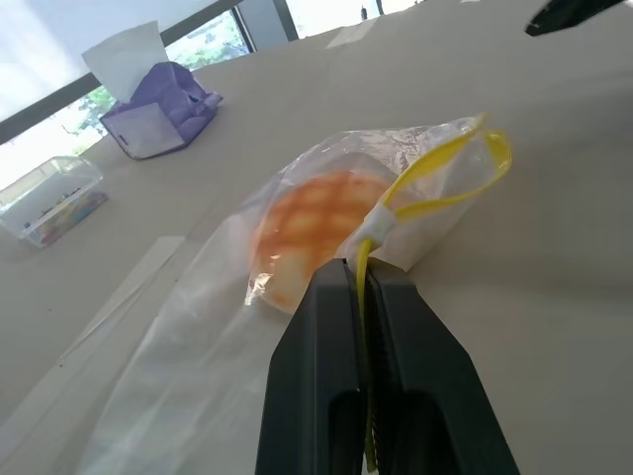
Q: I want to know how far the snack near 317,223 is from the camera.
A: 18.6cm
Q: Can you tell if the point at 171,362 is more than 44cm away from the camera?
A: No
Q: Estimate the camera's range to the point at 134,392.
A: 19.7cm
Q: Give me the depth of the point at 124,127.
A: 45.7cm
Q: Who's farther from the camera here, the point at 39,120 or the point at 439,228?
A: The point at 39,120
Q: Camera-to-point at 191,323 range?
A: 21.9cm
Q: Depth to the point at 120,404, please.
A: 19.5cm
